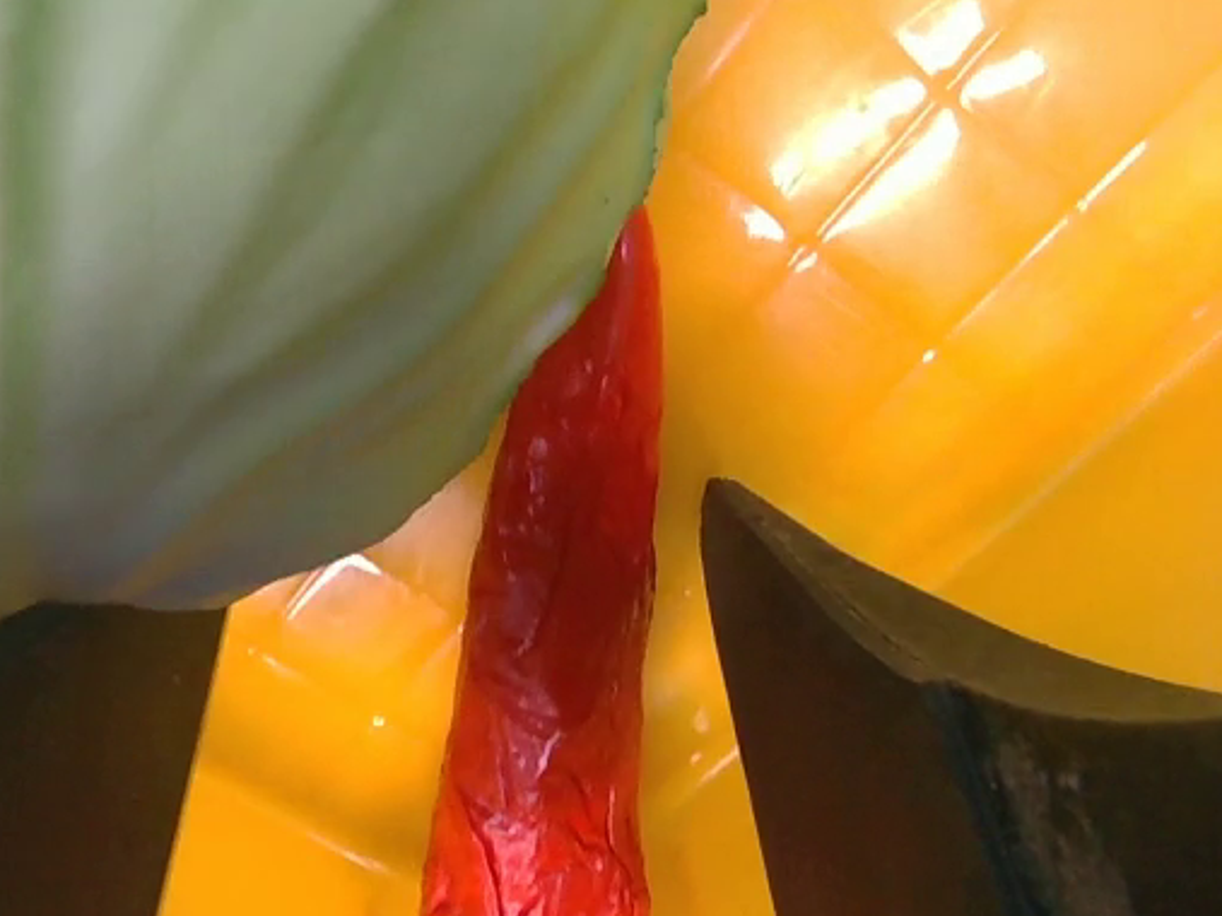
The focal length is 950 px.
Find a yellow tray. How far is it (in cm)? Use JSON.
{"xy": [962, 196], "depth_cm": 12.7}
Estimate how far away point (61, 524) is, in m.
0.073
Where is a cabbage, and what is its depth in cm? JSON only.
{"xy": [191, 148], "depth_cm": 5.8}
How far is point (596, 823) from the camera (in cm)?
13.4
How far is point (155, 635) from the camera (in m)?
0.101
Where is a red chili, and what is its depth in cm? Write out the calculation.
Pixel: (533, 871)
Endpoints: (471, 581), (652, 586)
Size in pixels = √((652 - 471)² + (586 - 581)²) = 181 px
Physical size ≈ 2.5 cm
Distance from the camera = focal length · physical size / size in pixels = 950 · 2.5 / 181 = 13.1 cm
